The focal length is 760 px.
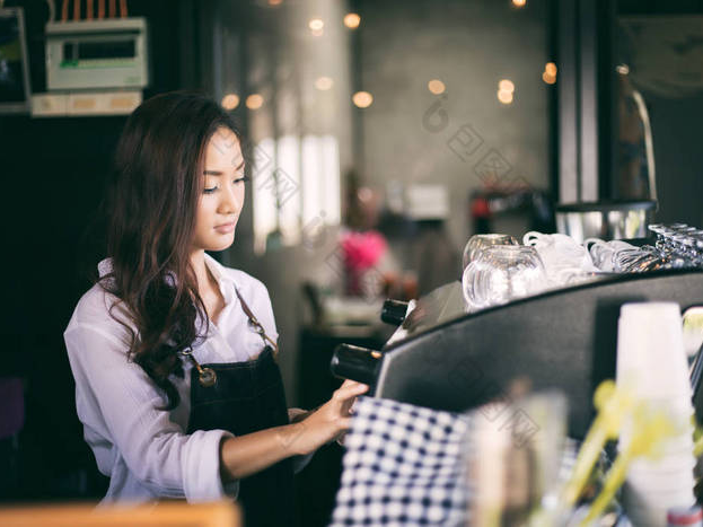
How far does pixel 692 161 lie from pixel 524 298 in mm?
1863

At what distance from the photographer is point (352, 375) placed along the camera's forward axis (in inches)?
40.8

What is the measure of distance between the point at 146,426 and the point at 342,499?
560 millimetres

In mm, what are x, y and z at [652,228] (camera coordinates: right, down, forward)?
(559, -65, 1403)

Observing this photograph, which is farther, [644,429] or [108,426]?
[108,426]

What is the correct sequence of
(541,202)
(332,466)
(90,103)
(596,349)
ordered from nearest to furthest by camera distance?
(596,349)
(90,103)
(332,466)
(541,202)

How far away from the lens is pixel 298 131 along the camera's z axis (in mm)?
4592

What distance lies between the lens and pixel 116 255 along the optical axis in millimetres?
1514

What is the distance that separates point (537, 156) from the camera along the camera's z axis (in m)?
6.66

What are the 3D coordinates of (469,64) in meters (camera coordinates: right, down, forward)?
(1.06, -1.77, 6.76)

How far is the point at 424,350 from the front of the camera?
954 millimetres

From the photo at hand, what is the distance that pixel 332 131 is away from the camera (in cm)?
565

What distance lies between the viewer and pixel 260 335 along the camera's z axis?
1661 millimetres

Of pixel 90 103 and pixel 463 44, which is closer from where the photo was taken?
pixel 90 103

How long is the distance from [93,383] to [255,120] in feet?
7.93

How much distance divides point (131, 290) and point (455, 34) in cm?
584

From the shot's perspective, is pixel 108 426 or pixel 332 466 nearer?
pixel 108 426

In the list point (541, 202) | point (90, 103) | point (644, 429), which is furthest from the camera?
point (541, 202)

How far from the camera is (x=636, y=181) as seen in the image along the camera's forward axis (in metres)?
2.57

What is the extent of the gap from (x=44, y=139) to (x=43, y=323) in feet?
2.13

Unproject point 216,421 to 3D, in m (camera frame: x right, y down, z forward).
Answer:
(-0.26, 0.31, 1.47)

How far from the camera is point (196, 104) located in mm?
1519

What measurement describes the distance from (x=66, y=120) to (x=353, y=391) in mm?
1929
